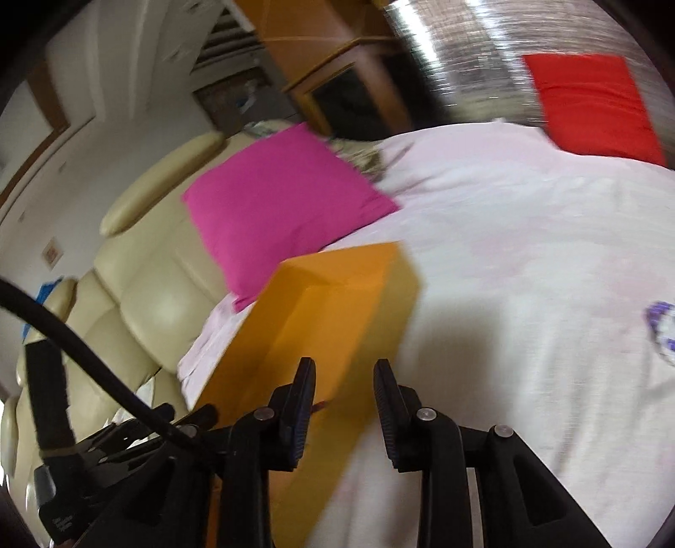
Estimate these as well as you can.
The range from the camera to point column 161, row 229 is 59.2 cm.
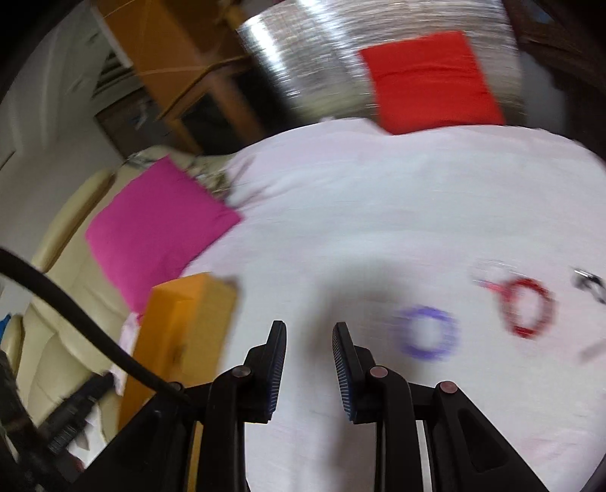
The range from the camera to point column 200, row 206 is 52.0 cm.
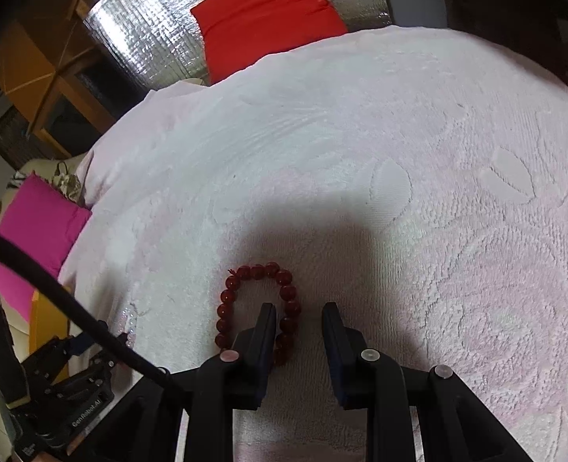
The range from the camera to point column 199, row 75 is 77.5 cm.
